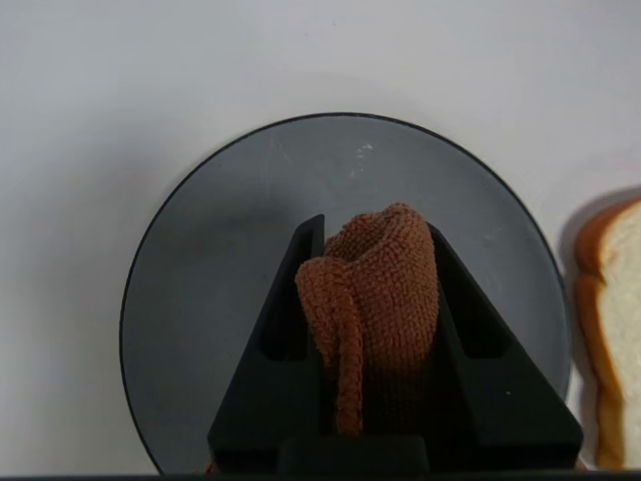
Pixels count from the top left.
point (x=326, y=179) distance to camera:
0.23 m
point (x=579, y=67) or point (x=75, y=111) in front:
point (x=579, y=67)
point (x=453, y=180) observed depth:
0.22 m
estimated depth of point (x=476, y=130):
0.24 m
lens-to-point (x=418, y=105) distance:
0.24 m
